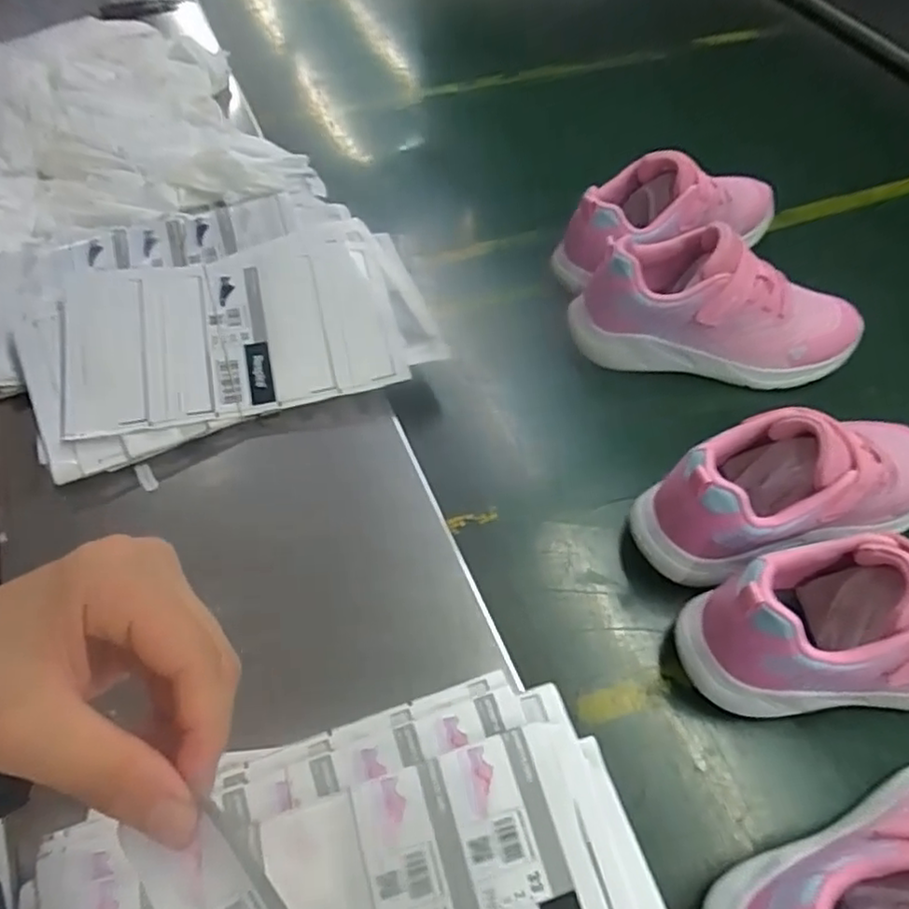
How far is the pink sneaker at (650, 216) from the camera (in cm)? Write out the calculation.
Opposite edges: (554, 250), (774, 192)
Real size parallel to the image plane: about 20.3 cm
Size in the image = sqrt((774 - 554)^2 + (250 - 192)^2) = 228 px
Focal length: about 660 px
Depth = focal length * real size / size in the image = 660 * 20.3 / 228 = 58.8 cm
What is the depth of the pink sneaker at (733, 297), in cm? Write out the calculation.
Opposite edges: (573, 299), (862, 337)
Real size parallel to the image plane: about 23.1 cm
Size in the image = sqrt((862 - 573)^2 + (337 - 299)^2) = 291 px
Depth = focal length * real size / size in the image = 660 * 23.1 / 291 = 52.4 cm
